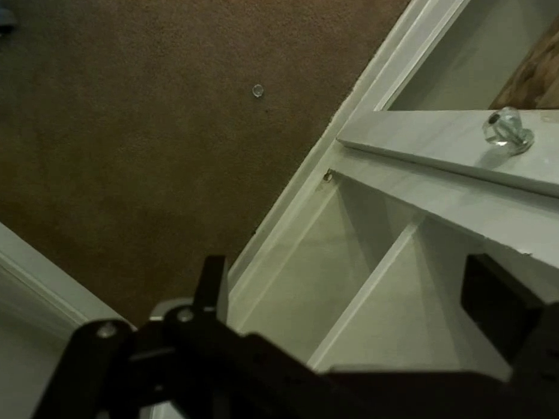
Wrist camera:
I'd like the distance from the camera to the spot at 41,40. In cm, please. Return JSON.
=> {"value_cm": 73.1}
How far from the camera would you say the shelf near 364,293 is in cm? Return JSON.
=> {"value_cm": 47.8}
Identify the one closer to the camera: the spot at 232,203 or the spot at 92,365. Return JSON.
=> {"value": "spot at 92,365"}
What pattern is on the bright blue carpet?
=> The carpet isn't bright blue; it is plain brown.
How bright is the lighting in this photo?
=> Rather dim
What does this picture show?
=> A tilted view from a dark gripper shows brown carpet beside white painted cabinetry with shelves and a clear glass-like knob.
